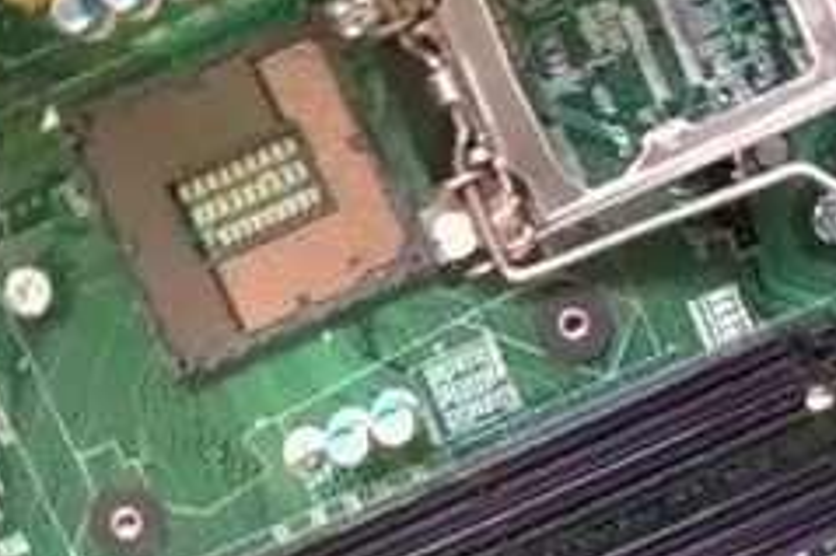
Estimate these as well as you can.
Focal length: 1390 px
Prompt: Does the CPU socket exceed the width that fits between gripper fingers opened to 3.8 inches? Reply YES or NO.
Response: NO.

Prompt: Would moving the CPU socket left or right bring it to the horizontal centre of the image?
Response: Right.

